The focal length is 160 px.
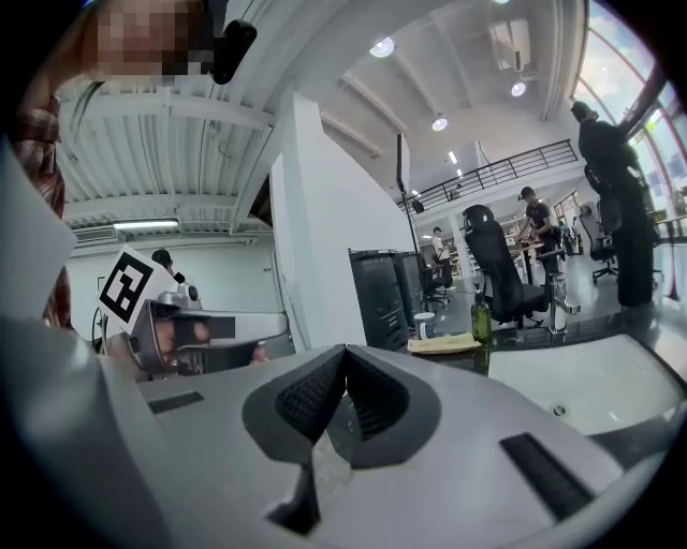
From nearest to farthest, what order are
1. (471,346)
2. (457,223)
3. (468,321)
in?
(471,346), (468,321), (457,223)

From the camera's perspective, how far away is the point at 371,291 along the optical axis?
1243 mm

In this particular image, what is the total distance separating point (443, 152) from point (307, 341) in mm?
7150

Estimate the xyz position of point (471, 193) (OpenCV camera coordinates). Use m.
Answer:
(4.005, -2.440, 4.143)

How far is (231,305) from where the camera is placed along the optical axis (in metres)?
3.380

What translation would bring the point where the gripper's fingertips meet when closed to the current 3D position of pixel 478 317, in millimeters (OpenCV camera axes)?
(412, 95, 301)

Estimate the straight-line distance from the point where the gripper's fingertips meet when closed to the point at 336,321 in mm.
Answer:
710

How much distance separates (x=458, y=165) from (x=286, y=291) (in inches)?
279.33

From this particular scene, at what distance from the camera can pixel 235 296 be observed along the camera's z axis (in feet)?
11.442

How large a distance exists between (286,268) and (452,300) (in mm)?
3123

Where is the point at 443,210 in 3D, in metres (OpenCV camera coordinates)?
(3.391, -2.059, 4.971)

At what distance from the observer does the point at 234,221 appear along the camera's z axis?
2725 mm

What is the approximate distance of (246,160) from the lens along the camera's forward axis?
5.585ft

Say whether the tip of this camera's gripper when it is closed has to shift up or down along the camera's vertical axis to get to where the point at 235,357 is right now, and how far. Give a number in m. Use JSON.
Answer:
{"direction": "down", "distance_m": 0.039}

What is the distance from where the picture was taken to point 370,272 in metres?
1.280

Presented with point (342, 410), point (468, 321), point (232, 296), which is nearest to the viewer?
point (342, 410)

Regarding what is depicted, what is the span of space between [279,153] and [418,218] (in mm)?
5476

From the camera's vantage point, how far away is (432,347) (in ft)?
1.414

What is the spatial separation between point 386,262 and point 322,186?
2.809 ft

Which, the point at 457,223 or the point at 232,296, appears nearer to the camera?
the point at 232,296

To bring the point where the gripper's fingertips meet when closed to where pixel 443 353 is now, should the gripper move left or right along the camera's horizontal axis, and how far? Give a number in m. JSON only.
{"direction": "right", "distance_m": 0.295}

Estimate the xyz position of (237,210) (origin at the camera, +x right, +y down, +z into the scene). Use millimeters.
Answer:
(-1878, -1027, 2422)

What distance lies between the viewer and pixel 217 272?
331.6cm

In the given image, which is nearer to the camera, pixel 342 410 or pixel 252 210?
pixel 342 410

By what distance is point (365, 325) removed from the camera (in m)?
1.147

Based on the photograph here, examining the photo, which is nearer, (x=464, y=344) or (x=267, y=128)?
(x=464, y=344)

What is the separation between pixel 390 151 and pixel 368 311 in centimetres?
721.1
